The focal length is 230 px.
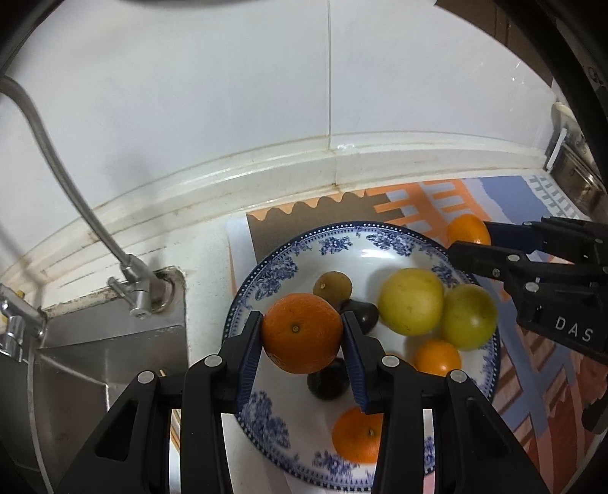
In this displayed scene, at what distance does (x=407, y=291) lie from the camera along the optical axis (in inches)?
5.31

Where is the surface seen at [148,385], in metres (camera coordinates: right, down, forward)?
(-0.052, 0.043, 0.058)

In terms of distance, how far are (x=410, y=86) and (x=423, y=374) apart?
0.28 metres

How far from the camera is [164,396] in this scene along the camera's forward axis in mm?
60

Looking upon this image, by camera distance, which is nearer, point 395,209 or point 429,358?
point 429,358

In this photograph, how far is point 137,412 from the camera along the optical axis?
45 mm

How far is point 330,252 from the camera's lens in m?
0.20

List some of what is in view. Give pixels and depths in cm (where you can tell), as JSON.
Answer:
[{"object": "steel sink", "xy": [95, 361]}, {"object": "white tiled wall", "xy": [304, 95], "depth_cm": 18.5}, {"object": "small brown-yellow fruit", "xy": [332, 287], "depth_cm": 16.3}, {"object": "patterned orange-and-blue mat", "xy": [531, 380]}, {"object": "orange", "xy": [302, 333], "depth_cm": 9.6}, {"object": "curved faucet", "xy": [60, 171]}]

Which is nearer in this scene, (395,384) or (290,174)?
(395,384)

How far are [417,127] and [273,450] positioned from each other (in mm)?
359

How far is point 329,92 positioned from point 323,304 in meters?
0.20

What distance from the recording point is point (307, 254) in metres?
0.20

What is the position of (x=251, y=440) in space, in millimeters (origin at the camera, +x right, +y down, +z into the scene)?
(-31, 114, 110)

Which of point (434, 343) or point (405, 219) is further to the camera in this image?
point (405, 219)

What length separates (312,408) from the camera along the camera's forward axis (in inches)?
5.11

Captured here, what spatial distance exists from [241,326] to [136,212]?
18.0 centimetres

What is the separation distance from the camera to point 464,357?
0.14 m

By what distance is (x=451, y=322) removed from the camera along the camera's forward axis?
0.418 ft
